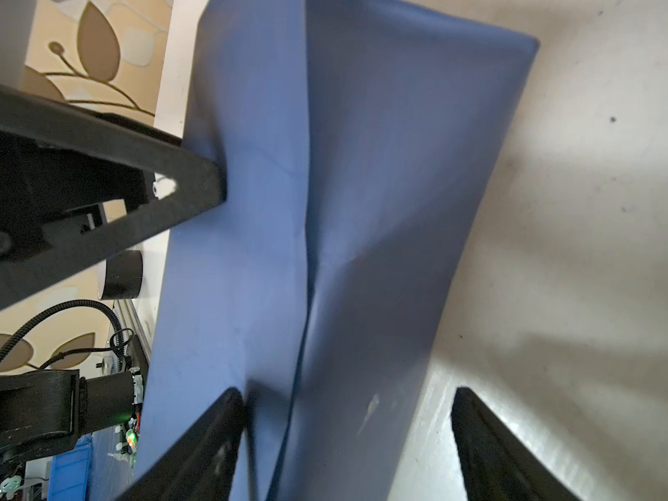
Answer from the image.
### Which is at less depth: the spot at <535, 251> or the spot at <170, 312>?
spot at <535, 251>

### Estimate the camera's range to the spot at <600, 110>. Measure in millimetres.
86

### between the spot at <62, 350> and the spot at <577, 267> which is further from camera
spot at <62, 350>

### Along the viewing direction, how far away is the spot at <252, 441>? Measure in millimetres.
91

